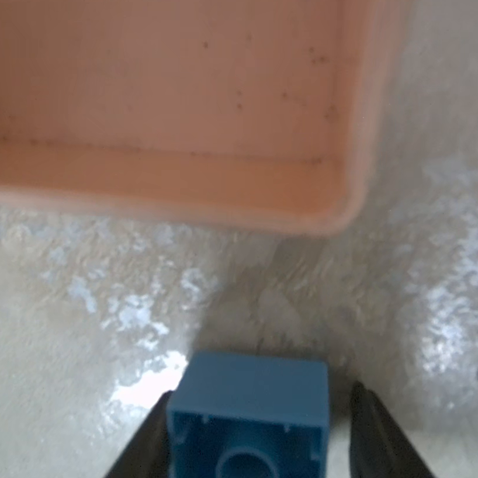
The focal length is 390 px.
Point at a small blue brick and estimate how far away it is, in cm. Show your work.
Pixel: (248, 405)
Edges: (170, 448), (325, 459)
Apparent size = √((325 − 170)² + (459 − 448)²) = 155 px
True size ≈ 3.1 cm
Distance from the camera = focal length × true size / apparent size = 390 × 3.1 / 155 = 7.8 cm
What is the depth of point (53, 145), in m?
0.09
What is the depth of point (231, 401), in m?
0.08
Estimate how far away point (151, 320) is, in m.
0.10
